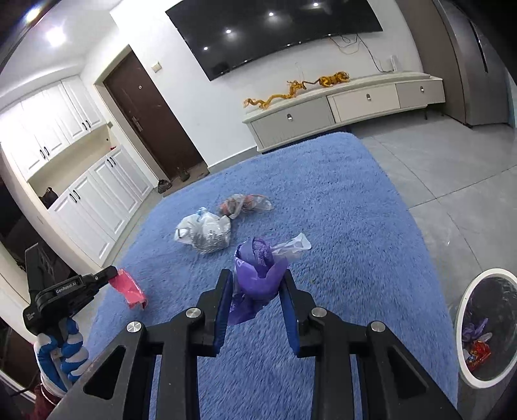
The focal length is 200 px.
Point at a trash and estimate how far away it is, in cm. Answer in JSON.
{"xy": [205, 231], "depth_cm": 27.3}
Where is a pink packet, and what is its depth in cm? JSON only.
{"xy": [122, 283], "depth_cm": 23.9}
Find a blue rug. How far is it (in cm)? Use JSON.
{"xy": [367, 267], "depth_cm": 15.8}
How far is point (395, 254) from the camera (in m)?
0.150
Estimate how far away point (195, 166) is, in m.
2.519
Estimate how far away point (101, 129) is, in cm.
183.4
